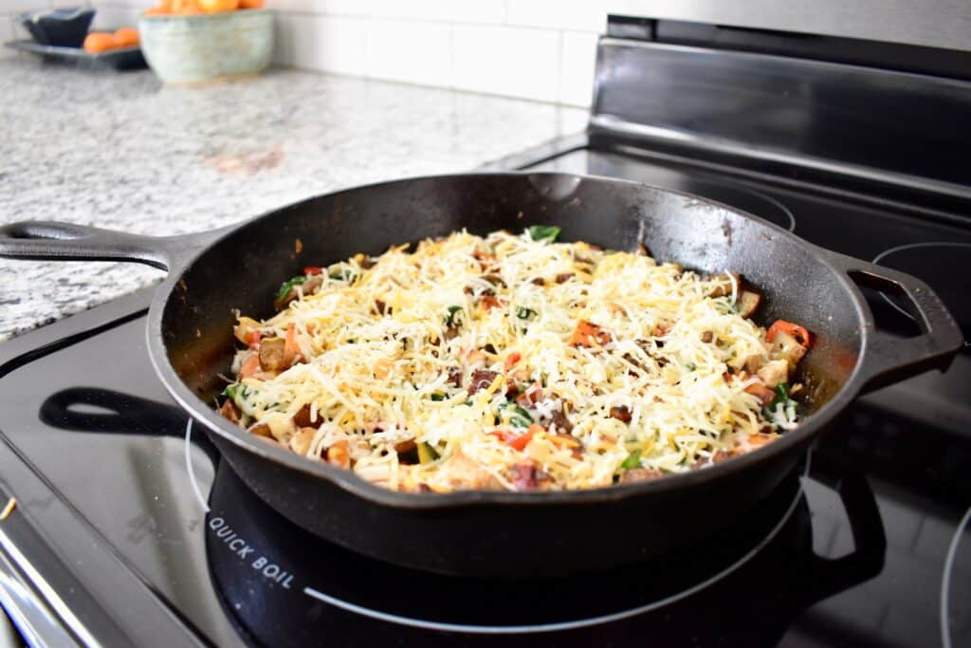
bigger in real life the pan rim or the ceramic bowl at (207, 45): The pan rim.
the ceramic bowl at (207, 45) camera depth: 52.4in.
